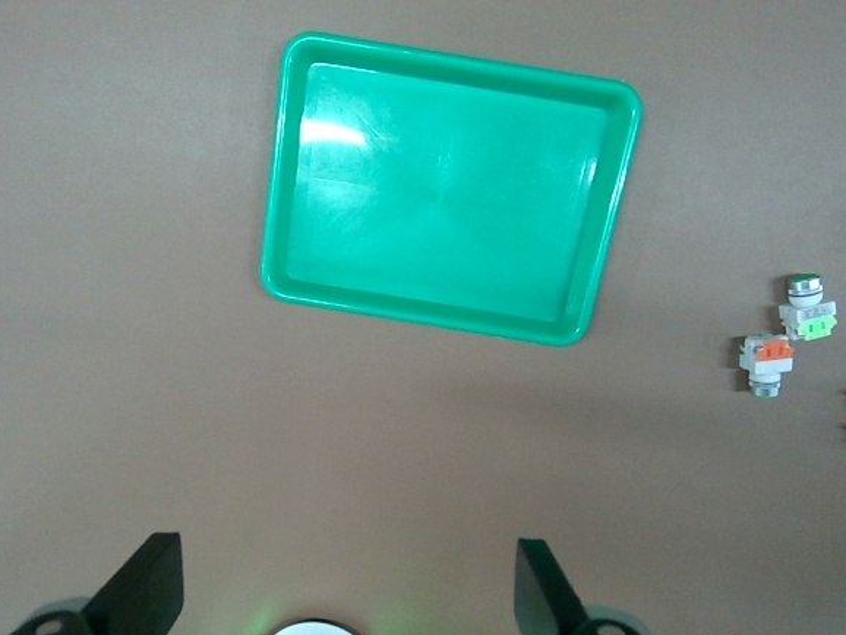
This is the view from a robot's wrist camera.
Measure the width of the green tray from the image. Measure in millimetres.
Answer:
336 millimeters
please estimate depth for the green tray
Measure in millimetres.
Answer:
568 millimeters
